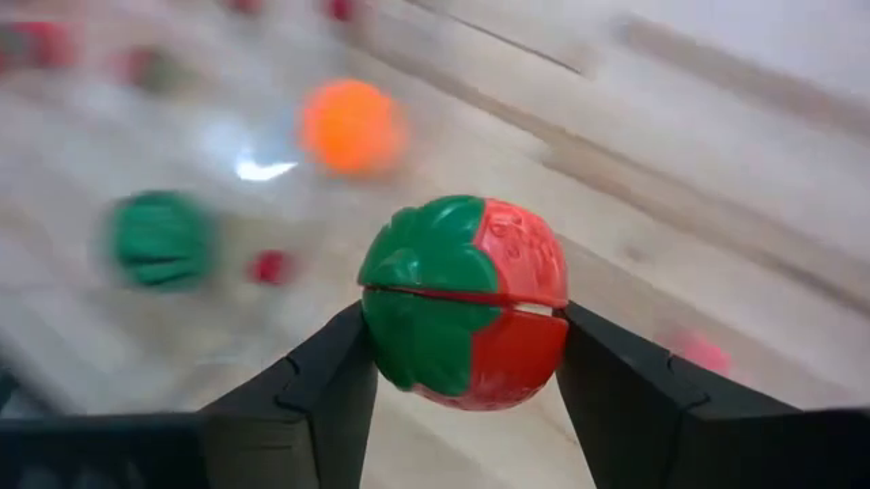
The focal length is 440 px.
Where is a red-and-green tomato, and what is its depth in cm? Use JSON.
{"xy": [464, 262], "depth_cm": 8.1}
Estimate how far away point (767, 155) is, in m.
0.229
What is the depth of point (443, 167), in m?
0.268
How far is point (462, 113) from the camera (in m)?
0.268
